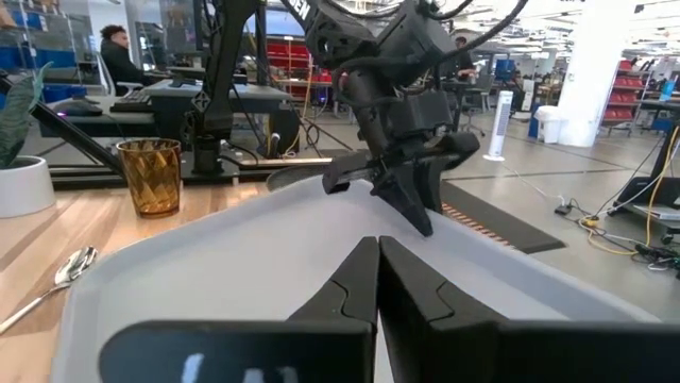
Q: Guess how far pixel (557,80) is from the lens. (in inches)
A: 196.6
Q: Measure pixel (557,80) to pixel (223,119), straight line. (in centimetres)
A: 568.8
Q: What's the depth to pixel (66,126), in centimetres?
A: 62.3
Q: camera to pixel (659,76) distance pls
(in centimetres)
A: 469.2
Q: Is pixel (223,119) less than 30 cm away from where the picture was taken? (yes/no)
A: No
